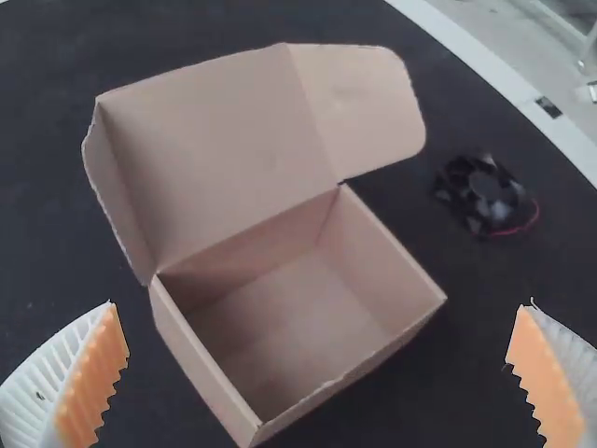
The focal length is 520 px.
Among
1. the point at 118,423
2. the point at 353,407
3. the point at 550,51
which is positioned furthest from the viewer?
the point at 550,51

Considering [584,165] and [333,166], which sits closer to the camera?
[333,166]

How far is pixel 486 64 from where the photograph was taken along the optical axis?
80.2 cm

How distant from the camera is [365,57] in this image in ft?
1.191

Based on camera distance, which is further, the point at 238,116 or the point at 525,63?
the point at 525,63

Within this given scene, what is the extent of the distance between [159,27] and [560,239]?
61.5 cm

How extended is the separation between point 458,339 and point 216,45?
48.3 centimetres

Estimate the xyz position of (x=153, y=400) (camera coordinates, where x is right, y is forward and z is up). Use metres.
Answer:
(-0.130, 0.360, -0.130)

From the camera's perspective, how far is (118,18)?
0.646 metres

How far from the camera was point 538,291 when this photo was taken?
52.5 centimetres

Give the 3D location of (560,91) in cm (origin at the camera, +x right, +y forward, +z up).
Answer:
(44.7, 83.4, 26.6)

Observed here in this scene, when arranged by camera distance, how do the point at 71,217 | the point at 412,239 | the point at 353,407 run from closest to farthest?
the point at 353,407, the point at 71,217, the point at 412,239

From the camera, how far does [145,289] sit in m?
0.415

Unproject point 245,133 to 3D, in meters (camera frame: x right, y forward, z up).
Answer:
(-0.055, 0.363, 0.072)

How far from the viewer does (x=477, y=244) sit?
54.3 centimetres

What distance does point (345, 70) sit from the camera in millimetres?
373

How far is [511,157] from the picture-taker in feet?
2.153

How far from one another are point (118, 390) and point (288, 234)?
191mm

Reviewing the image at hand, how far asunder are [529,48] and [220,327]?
33.41 inches

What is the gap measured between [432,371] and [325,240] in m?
0.154

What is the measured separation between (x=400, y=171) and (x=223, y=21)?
352 mm

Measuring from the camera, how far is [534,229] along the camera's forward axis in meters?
0.583
